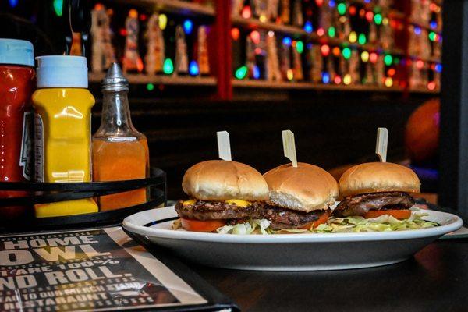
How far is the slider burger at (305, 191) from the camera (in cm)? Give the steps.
Edges: (269, 194), (338, 194)
Physical size ≈ 9.4 cm
Size in the image = 338 − 269 = 69 px
Focal length ≈ 630 px
Depth = focal length × physical size / size in the image = 630 × 9.4 / 69 = 85.8 cm
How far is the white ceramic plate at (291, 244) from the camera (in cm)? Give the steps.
Edges: (122, 223), (457, 229)
Physical size ≈ 38.0 cm
Size in the image = √((457 − 122)² + (229 − 223)²) = 335 px
Depth = focal length × physical size / size in the image = 630 × 38.0 / 335 = 71.5 cm
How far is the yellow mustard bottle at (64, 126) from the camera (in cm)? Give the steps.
Edges: (62, 55), (66, 215)
Physical size ≈ 24.6 cm
Size in the image = √((66 − 62)² + (215 − 55)²) = 160 px
Depth = focal length × physical size / size in the image = 630 × 24.6 / 160 = 96.9 cm
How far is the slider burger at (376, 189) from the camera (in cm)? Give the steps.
Edges: (338, 189), (420, 187)
Physical size ≈ 11.9 cm
Size in the image = √((420 − 338)² + (189 − 187)²) = 82 px
Depth = focal length × physical size / size in the image = 630 × 11.9 / 82 = 91.4 cm
